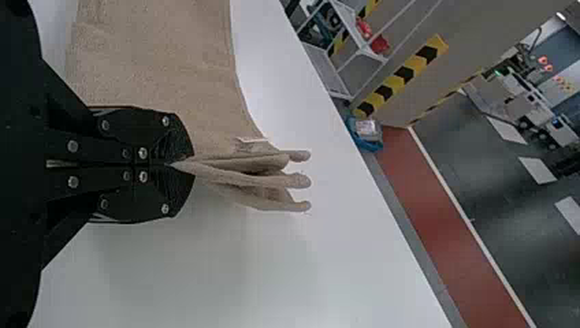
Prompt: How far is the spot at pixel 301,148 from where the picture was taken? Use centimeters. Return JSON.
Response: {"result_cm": 40.7}

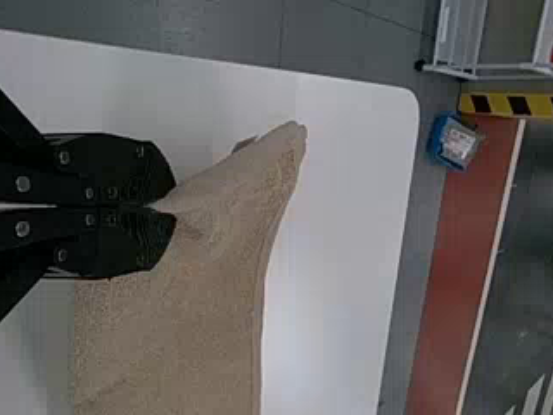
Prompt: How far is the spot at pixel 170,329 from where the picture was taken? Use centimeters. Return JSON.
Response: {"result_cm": 30.8}

